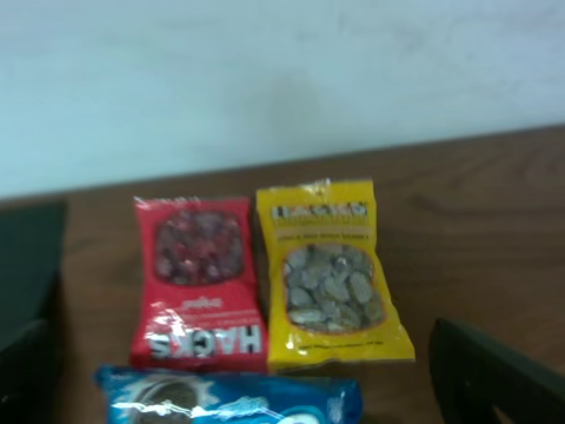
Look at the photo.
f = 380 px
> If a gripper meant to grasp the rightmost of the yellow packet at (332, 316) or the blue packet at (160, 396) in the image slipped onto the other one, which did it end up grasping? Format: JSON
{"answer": "the blue packet"}
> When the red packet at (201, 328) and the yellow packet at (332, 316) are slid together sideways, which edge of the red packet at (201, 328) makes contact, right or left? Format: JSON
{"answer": "right"}
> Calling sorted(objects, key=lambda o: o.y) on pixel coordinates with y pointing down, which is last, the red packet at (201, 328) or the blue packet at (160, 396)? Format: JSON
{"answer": "the blue packet"}
